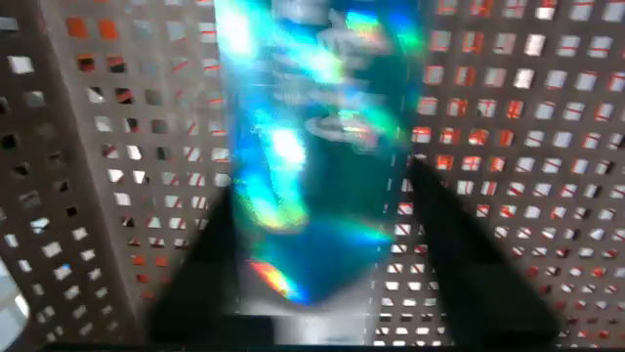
far object the spot at (154, 154) vs the spot at (266, 107): the spot at (154, 154)
distance camera to the spot at (29, 126): 108mm
Distance (the spot at (29, 126), the spot at (476, 91)): 157mm
the spot at (585, 327) distance from lens: 176mm
greater camera distance (the spot at (404, 275), the spot at (476, 91)): the spot at (404, 275)
